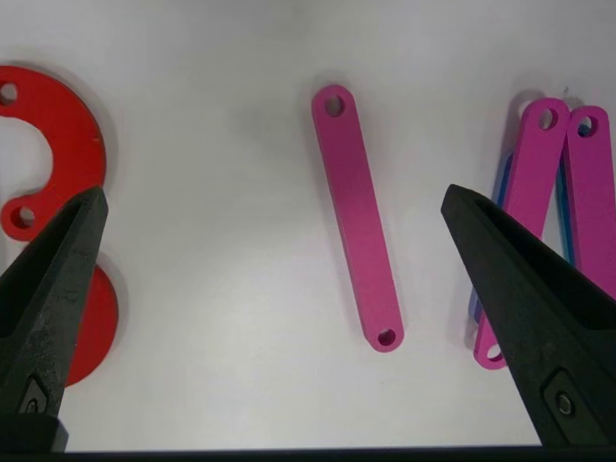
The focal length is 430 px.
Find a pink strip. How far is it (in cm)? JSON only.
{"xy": [337, 122], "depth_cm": 18.3}
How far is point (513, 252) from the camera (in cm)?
9.0
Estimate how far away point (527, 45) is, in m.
0.189
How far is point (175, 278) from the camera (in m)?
0.200
